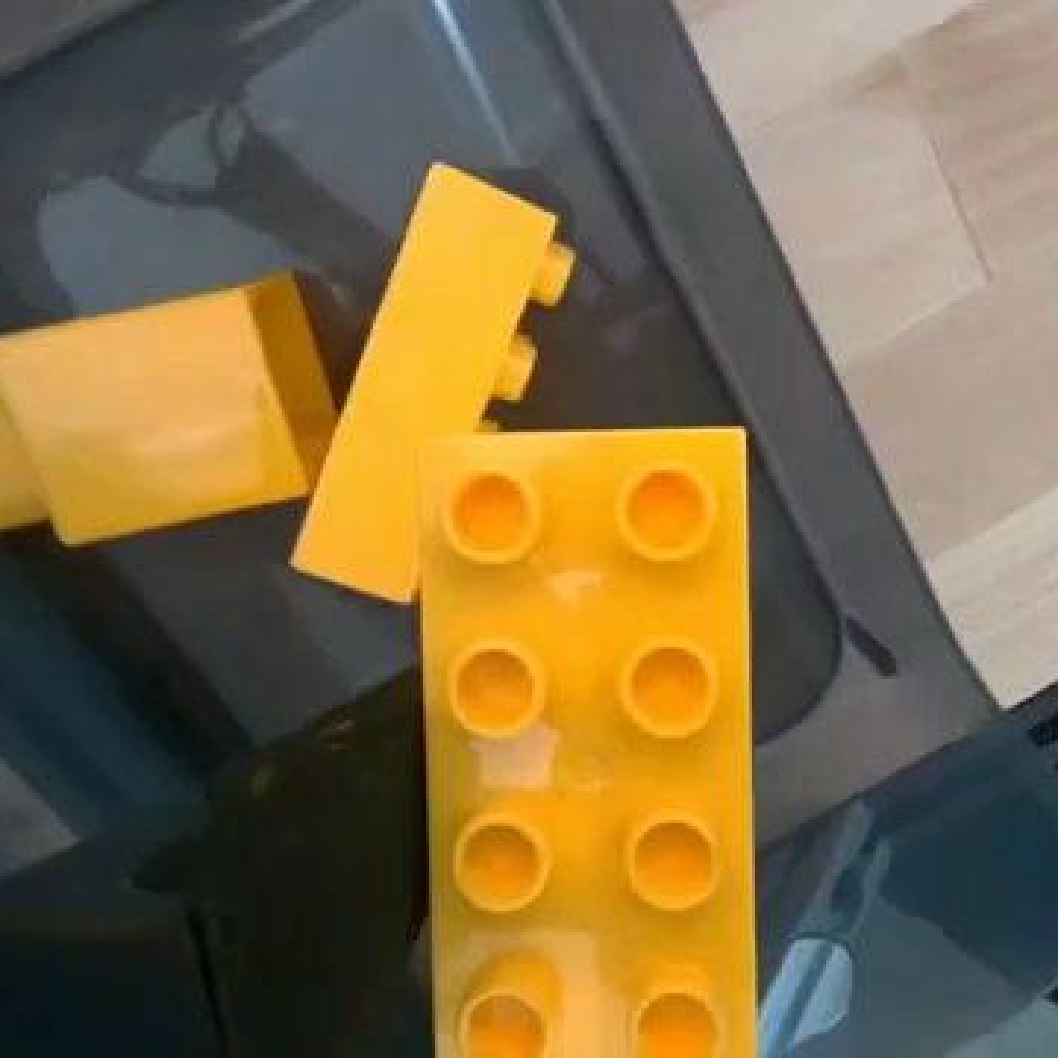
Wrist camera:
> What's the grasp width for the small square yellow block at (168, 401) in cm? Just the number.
3.3
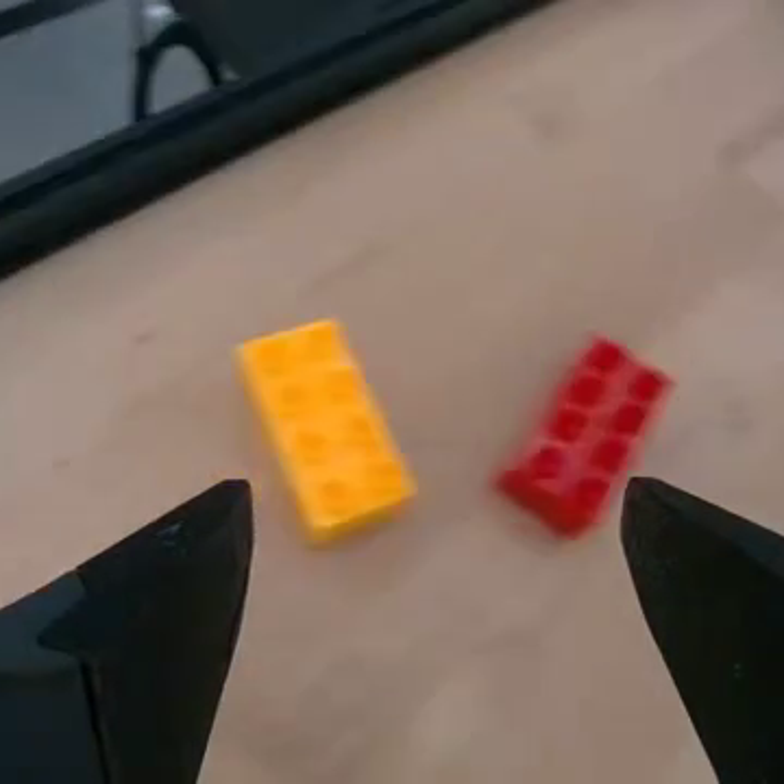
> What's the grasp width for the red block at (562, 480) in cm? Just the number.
3.0
